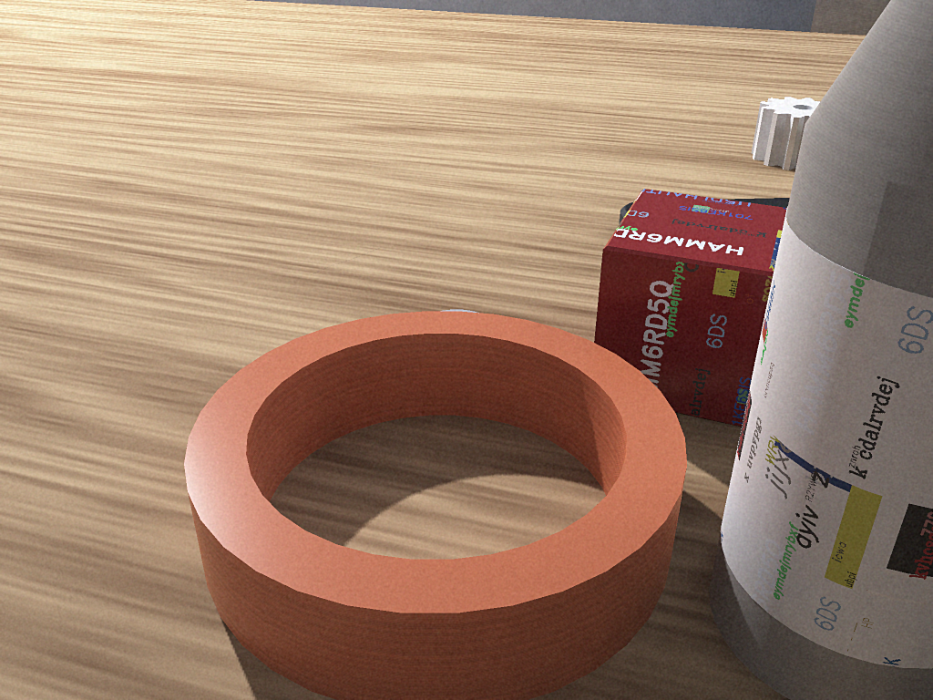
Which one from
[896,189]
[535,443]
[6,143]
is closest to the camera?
[896,189]

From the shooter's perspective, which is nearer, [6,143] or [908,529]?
[908,529]

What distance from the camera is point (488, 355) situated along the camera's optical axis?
0.207 metres

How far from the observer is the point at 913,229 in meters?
0.103

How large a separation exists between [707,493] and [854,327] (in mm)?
87

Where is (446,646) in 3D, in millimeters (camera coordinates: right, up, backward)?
(-3, -47, -135)

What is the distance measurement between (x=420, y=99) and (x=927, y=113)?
0.414 metres

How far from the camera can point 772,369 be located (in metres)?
0.130

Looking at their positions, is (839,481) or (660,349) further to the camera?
(660,349)

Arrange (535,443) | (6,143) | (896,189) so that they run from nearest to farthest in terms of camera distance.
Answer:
(896,189) < (535,443) < (6,143)

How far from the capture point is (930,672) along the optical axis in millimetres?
133

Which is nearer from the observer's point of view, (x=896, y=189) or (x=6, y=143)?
(x=896, y=189)

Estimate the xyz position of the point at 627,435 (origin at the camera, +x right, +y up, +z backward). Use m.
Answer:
(0.032, -0.017, -0.171)

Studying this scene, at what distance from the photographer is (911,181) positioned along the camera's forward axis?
101mm

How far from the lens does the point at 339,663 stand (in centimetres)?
14.0

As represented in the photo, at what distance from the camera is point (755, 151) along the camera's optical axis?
39.6 cm

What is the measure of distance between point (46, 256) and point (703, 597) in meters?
0.250

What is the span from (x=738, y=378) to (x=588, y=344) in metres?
0.038

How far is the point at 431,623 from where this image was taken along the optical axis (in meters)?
0.132

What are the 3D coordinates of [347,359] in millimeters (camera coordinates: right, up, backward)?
(-28, -2, -201)

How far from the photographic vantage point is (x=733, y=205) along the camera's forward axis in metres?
0.227

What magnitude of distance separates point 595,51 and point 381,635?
21.64 inches

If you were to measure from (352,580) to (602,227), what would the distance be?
219mm
